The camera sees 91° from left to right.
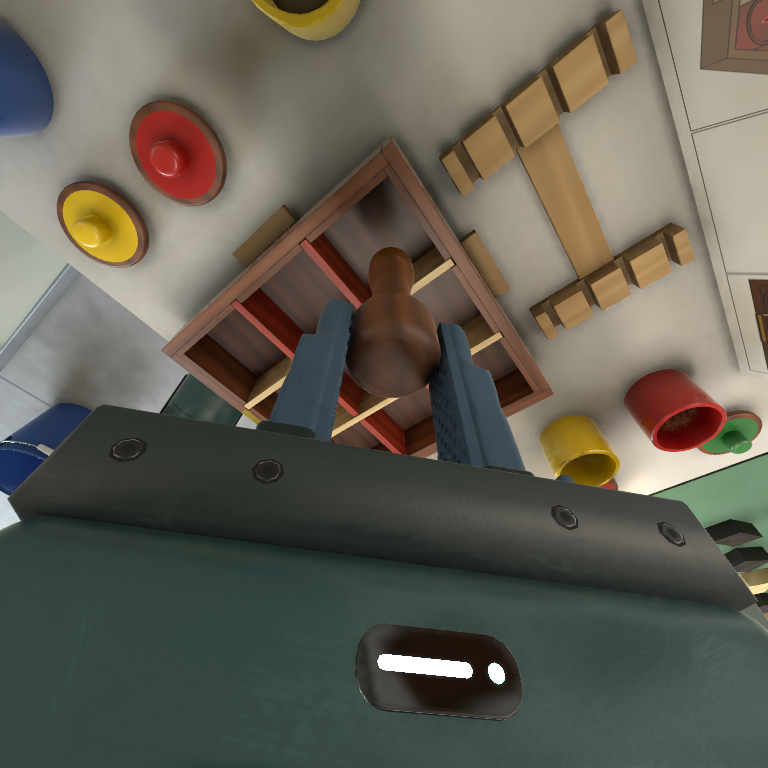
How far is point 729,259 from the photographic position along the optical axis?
0.808 feet

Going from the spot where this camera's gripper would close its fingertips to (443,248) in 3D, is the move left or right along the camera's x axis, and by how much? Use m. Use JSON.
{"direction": "right", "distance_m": 0.031}

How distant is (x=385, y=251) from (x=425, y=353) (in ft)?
0.30

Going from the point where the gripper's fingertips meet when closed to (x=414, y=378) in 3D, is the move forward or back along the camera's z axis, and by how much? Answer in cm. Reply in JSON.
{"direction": "back", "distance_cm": 1.9}

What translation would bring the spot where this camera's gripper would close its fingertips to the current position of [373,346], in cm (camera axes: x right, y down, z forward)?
(-0.7, 0.8, -2.6)

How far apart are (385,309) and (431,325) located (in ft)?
0.06

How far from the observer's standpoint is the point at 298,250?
21.8 centimetres

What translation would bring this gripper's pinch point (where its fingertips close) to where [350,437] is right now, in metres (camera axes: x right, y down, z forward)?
(-0.035, 0.070, 0.204)

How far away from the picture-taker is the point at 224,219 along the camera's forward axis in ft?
0.81

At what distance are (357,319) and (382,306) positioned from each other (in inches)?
0.40

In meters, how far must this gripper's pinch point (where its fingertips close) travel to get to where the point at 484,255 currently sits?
0.14

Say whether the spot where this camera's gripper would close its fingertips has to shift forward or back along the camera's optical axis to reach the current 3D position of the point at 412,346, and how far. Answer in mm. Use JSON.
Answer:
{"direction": "back", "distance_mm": 26}

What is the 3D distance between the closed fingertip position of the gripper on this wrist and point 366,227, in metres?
0.12

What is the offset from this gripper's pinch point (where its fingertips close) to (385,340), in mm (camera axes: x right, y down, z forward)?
(-3, 6, -28)

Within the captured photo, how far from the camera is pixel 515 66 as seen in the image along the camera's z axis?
0.659ft

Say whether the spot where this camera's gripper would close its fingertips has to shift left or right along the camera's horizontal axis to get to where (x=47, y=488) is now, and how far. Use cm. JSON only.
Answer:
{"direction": "left", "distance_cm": 4.7}

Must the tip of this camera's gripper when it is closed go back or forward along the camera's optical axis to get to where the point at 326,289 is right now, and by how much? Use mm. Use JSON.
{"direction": "forward", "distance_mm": 117}

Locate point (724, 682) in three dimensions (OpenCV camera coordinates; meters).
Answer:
(0.043, 0.038, 0.048)

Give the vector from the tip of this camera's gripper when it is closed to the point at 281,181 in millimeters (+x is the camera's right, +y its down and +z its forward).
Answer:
(-67, -106, 83)

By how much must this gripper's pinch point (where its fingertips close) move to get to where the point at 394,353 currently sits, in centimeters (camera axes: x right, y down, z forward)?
(0.1, 1.0, -2.5)
